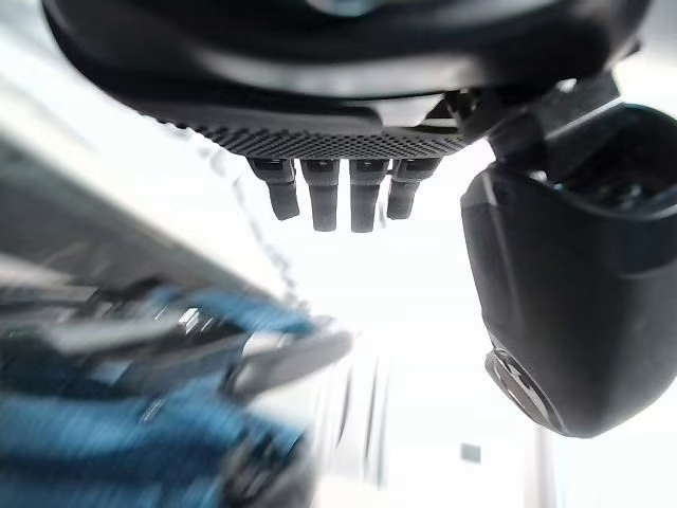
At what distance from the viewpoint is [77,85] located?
215 mm

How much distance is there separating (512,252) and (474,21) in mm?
40

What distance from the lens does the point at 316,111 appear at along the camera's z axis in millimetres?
61

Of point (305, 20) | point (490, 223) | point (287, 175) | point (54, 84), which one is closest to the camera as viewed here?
point (305, 20)

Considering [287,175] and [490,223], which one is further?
[287,175]

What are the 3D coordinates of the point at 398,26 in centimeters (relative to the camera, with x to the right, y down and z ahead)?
(0.6, -3.2, 4.3)

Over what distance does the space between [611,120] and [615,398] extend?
0.170 ft

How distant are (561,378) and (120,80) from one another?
100 mm

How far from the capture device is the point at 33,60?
0.620 ft

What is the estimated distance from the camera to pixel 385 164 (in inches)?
4.54

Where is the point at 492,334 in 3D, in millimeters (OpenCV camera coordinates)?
(36, 18, 83)

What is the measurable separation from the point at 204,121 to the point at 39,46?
0.23 meters

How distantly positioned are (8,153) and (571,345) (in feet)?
1.11

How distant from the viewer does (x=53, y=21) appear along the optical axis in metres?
0.04

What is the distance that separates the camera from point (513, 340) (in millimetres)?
75

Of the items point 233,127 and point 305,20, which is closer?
point 305,20

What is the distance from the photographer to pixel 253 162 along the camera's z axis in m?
0.11

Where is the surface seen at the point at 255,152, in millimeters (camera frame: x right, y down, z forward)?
(-26, -29, 83)

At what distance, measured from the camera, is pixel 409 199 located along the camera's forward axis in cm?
15.6

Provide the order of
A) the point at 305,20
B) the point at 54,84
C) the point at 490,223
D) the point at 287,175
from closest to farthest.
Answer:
the point at 305,20
the point at 490,223
the point at 287,175
the point at 54,84

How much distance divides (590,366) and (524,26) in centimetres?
6.0

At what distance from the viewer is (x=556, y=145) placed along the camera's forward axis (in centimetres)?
5.1

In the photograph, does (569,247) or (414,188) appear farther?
(414,188)
